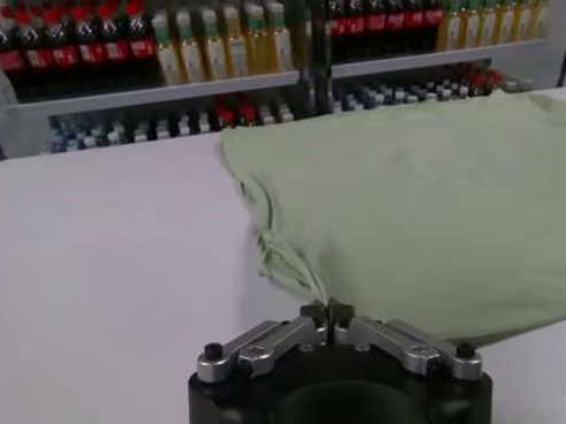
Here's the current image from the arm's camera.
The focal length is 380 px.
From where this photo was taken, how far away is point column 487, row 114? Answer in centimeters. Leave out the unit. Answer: 57.0
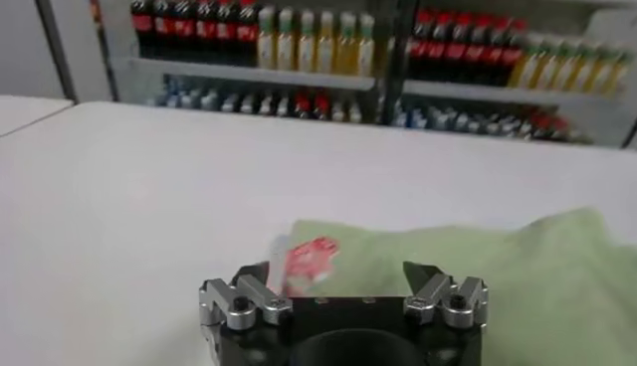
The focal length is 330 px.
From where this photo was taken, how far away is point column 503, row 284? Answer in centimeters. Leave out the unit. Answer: 28.7
